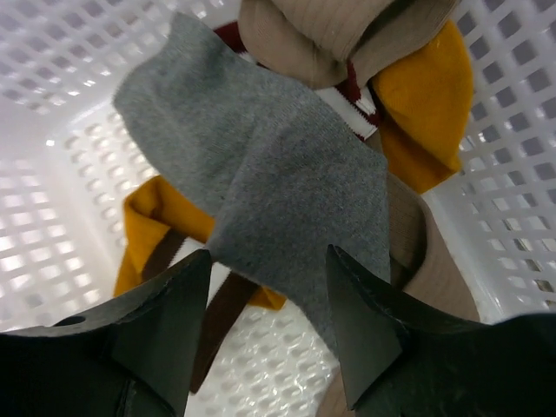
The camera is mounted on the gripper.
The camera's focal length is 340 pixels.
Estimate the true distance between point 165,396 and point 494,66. 152 millimetres.
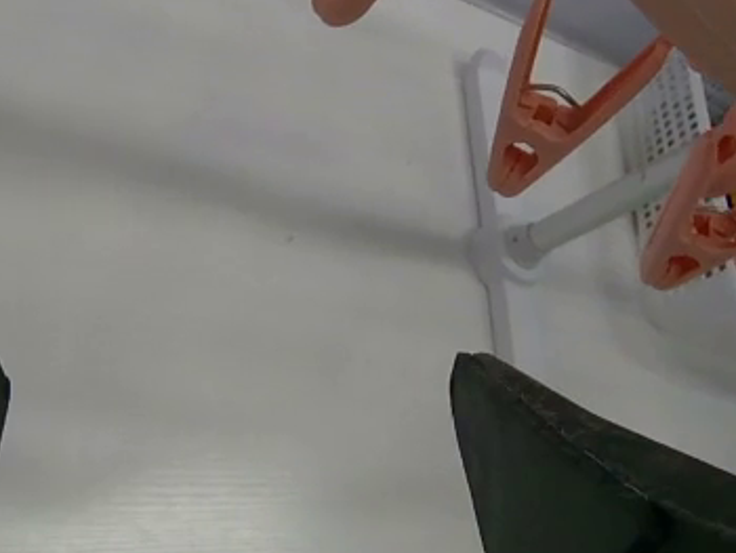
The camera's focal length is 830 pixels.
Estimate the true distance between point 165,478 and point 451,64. 445 millimetres.
